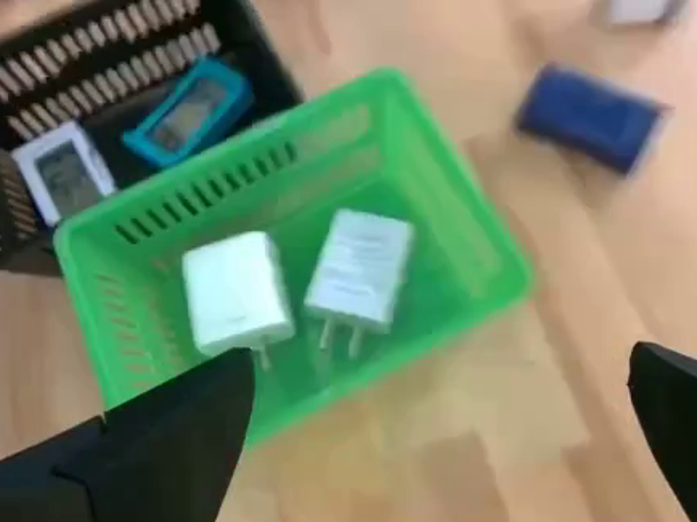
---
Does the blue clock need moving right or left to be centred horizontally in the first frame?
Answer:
Right.
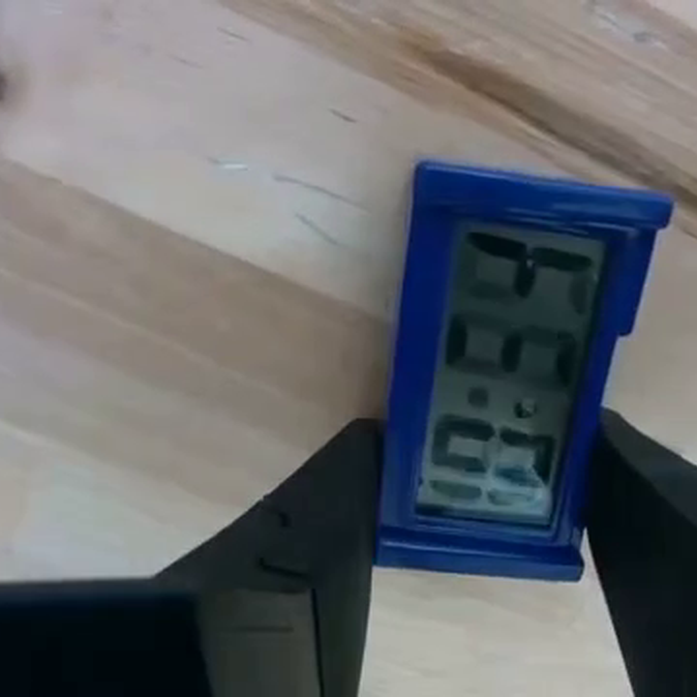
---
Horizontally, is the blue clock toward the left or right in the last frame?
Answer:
Right.
